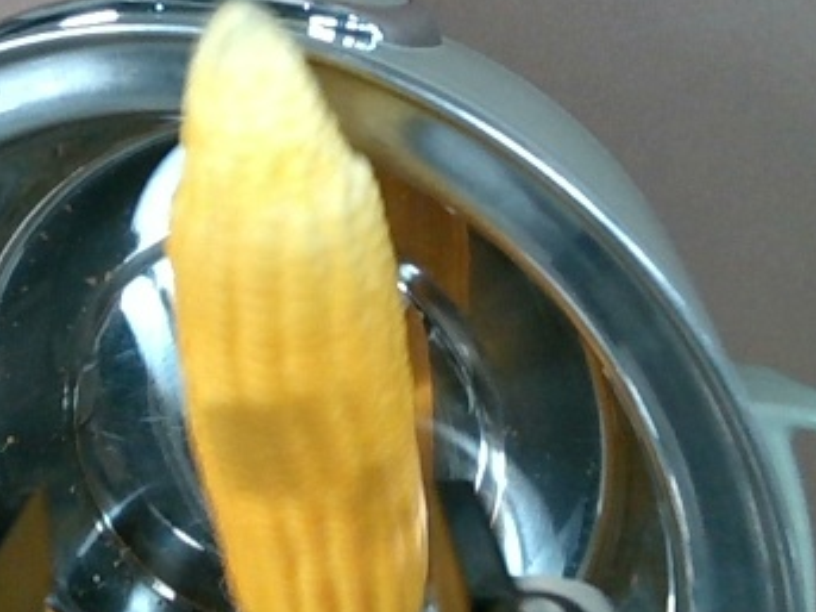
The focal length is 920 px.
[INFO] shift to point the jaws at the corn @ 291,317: 1 centimeter right; 4 centimeters up
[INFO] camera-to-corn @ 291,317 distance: 15 centimeters
